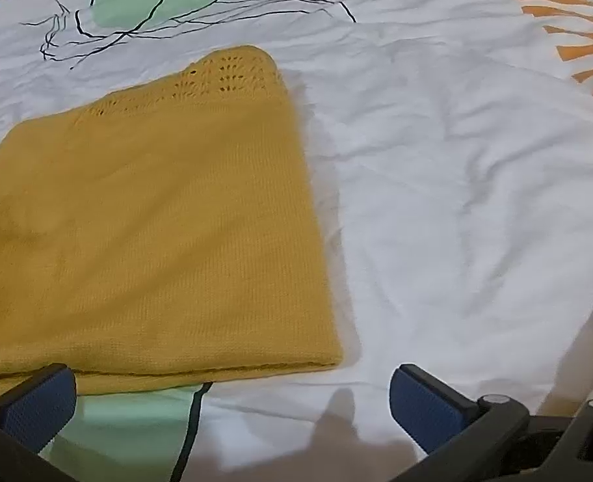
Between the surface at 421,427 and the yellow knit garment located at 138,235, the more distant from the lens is the yellow knit garment located at 138,235.
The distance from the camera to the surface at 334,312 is 0.199 meters.
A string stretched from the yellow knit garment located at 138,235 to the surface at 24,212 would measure 0.084 meters.
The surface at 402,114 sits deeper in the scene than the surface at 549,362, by 0.114 meters.
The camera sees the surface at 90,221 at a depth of 0.228 meters.
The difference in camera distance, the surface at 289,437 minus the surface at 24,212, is -0.070 meters.
